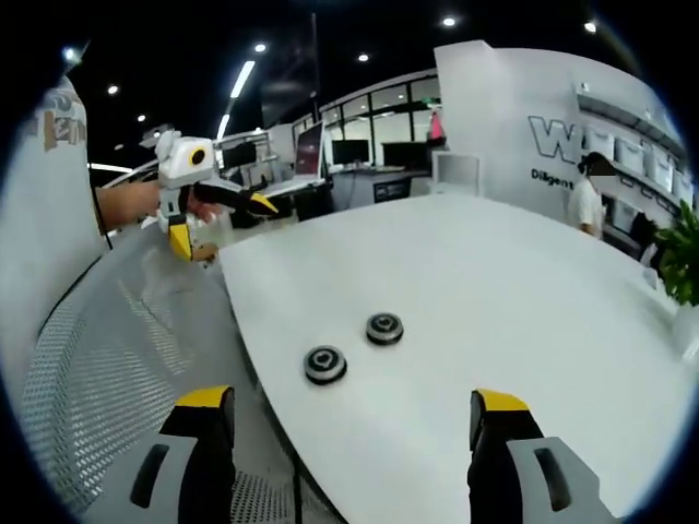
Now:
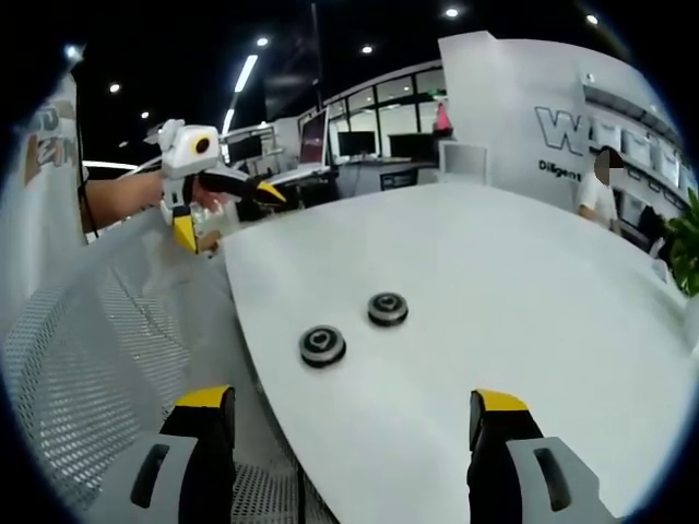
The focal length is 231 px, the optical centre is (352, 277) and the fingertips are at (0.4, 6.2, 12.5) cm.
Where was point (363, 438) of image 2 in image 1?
[366, 449]
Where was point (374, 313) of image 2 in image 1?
[371, 333]
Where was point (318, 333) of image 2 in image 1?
[321, 353]
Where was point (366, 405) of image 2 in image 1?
[368, 419]
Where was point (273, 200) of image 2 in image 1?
[267, 211]
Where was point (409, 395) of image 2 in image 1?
[406, 410]
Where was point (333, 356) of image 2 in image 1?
[336, 374]
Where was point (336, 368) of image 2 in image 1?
[339, 385]
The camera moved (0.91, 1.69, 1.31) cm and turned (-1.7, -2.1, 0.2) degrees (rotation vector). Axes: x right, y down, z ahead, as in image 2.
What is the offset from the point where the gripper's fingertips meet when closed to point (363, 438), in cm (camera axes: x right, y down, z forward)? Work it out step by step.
Match in image 1: (366, 449)
Lens distortion: too large to triangulate
Depth ≈ 14.1 cm
Right of the camera ≈ 0.8 cm
Down from the camera ≈ 11.9 cm
From the fingertips = (right, down, depth) - fingertips = (0.8, 11.9, 14.1) - (0.4, 6.2, 12.5) = (0.4, 5.7, 1.6) cm
Would closing now pinch that exact spot? no
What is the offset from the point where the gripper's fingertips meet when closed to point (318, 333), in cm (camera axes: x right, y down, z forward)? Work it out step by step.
Match in image 1: (321, 353)
Lens distortion: too large to triangulate
Depth ≈ 21.4 cm
Right of the camera = (x - centre x) · depth / focal length = (318 - 352) · 21.4 / 231 = -3.1 cm
Down from the camera = (y - centre y) · depth / focal length = (333 - 277) · 21.4 / 231 = 5.2 cm
From the fingertips = (right, down, depth) - fingertips = (-3.1, 5.2, 21.4) - (0.4, 6.2, 12.5) = (-3.5, -1.0, 8.9) cm
Would closing now pinch that exact spot? no
